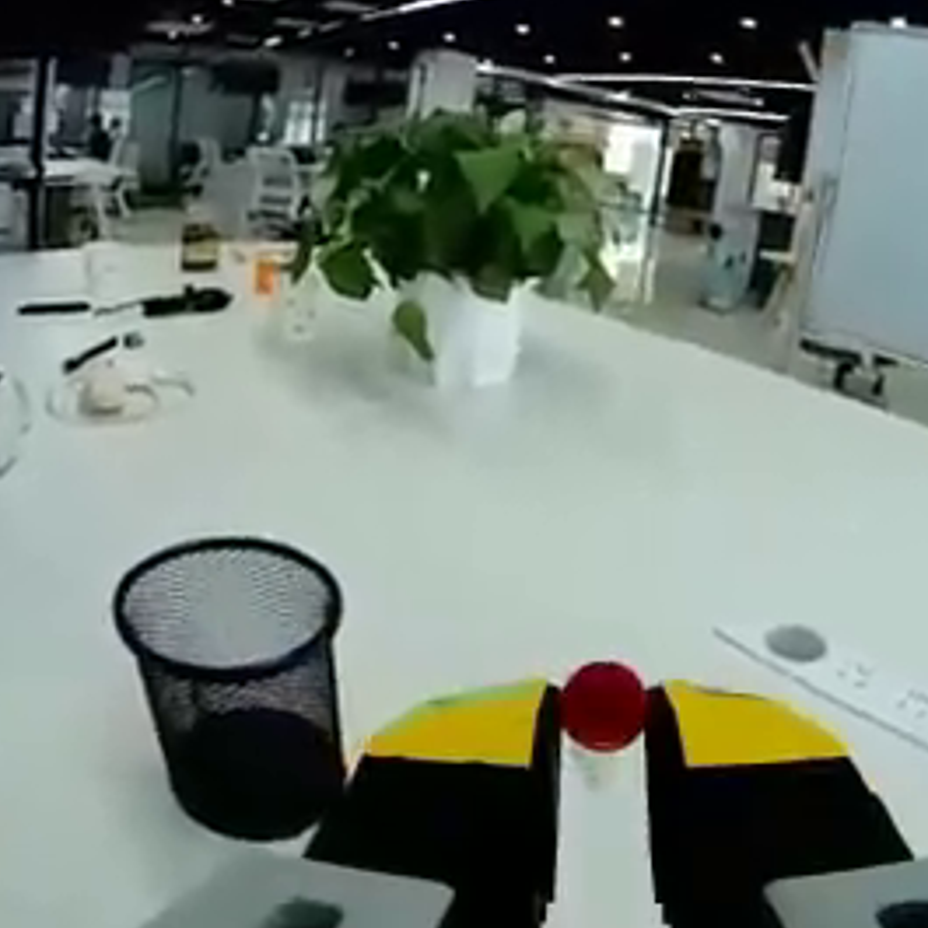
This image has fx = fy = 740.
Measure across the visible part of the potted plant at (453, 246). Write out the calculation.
True span ≈ 26.3 cm
Edges: (394, 327), (541, 130)
Span in the image = √((541 − 394)² + (327 − 130)²) = 246 px
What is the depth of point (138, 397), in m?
0.661
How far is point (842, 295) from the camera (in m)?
1.301
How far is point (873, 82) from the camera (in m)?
1.207
